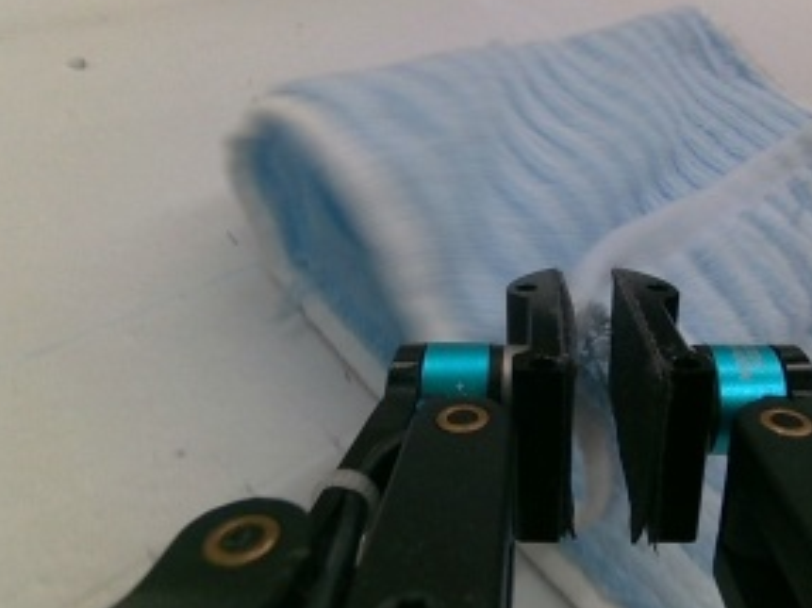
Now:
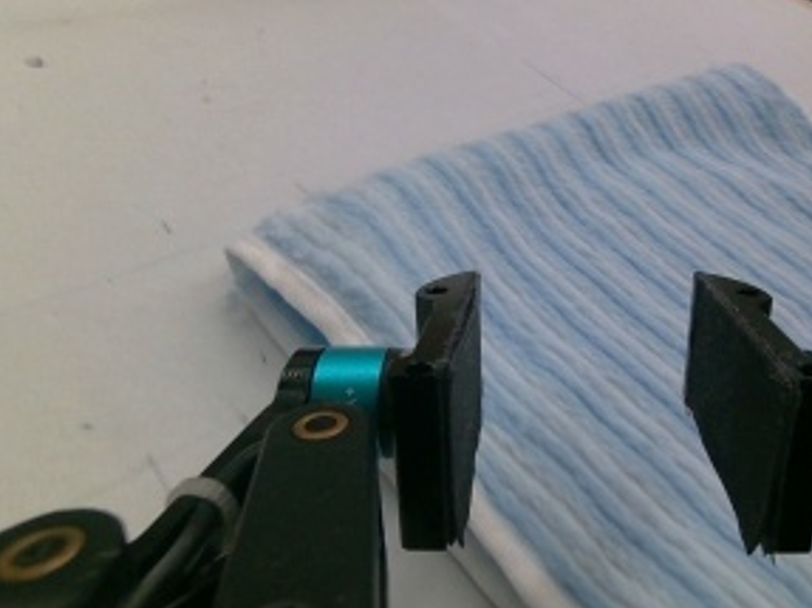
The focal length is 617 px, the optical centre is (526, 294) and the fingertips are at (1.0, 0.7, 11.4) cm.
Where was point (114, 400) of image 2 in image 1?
[203, 424]
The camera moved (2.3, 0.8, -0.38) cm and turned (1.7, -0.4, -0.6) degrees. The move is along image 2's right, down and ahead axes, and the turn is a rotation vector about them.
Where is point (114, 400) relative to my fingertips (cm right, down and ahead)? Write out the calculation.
Match in image 1: (203, 424)
Lens distortion: small
Without the rotation = (203, 424) rotated by (-1.7, 0.4, 0.6) degrees = (205, 439)
Parallax in x = 205 - 114 = 91 px
Pixels from centre = 205 - 526 = -321 px
Depth = (focal length · move right - pixels from centre · move ahead) / parallax = (617 · 2.3 - (-321) · (-0.38)) / 91 = (1419.1 - 121.98) / 91 = 1297.12 / 91 = 14.3 cm
Right of the camera ≈ -9.7 cm
Down from the camera ≈ 2.5 cm
From the fingertips = (right, down, depth) - fingertips = (-9.7, 2.5, 14.3) - (1.0, 0.7, 11.4) = (-10.7, 1.8, 2.9) cm
Would closing now pinch that exact spot? no
